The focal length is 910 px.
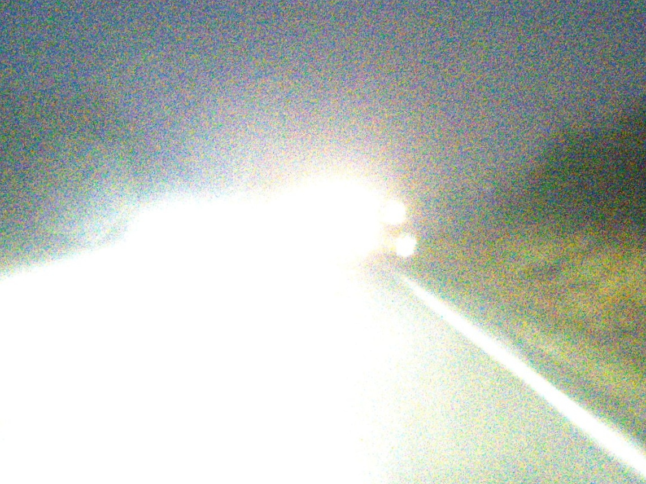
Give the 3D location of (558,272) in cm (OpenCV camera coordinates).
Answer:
(633, 79, 2432)

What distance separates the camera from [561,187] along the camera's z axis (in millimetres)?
32008

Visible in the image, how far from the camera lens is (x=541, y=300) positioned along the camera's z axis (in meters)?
22.1

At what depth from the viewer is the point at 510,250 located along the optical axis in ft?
108

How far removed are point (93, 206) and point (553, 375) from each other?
33499mm

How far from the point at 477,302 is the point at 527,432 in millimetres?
12405

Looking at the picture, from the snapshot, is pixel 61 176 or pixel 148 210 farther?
pixel 148 210

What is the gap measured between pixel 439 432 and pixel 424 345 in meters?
4.61

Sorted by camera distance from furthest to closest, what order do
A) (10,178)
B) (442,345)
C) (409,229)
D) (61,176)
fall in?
(409,229) → (61,176) → (10,178) → (442,345)

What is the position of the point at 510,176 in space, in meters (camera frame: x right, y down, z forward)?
(7.80, -2.59, 37.49)

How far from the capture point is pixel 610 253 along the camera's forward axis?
75.2 ft

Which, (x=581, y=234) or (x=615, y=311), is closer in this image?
(x=615, y=311)

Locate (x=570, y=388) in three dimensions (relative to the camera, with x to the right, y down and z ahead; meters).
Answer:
(2.33, 1.31, 8.50)

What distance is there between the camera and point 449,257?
41.2 metres

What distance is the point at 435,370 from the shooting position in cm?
989

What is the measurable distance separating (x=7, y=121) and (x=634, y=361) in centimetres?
2962

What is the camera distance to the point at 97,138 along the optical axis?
4184 centimetres

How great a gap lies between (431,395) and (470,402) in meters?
0.40

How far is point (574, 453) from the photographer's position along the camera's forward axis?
20.6 ft

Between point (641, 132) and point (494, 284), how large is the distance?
6.39 metres

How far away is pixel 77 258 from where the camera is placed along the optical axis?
111 feet

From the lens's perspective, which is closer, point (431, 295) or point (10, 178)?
point (431, 295)

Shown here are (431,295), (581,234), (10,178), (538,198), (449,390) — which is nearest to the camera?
(449,390)
